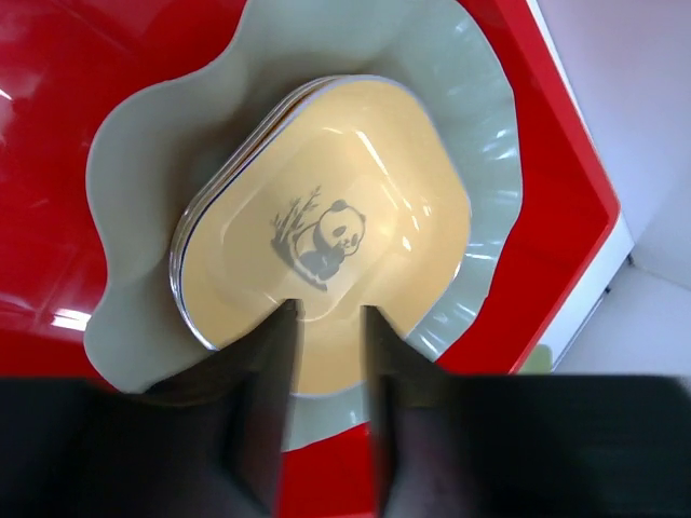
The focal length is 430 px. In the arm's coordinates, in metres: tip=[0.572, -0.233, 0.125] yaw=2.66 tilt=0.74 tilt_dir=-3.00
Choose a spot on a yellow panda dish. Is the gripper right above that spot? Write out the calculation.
Yellow panda dish: at (343, 216)
Where the gripper would land: (241, 239)
Gap right in the image ≈ 0.060 m
Gap up in the image ≈ -0.002 m
Image right, in the arm's axes = (cos(yaw), sin(yaw)) = (cos(2.66), sin(2.66)) = (-0.886, 0.463)
Image up, in the arm's axes = (-sin(yaw), cos(yaw)) = (-0.463, -0.886)
Move = gap right * image right + gap up * image up = 0.060 * (-0.886, 0.463) + (-0.002) * (-0.463, -0.886) = (-0.052, 0.030) m
Goal = tip + move = (0.572, -0.233) + (-0.052, 0.030) = (0.520, -0.203) m
Length of the move = sqrt((-0.052)^2 + 0.030^2) = 0.060 m
Lined up (within 0.02 m)? 0.060 >= 0.02, so no
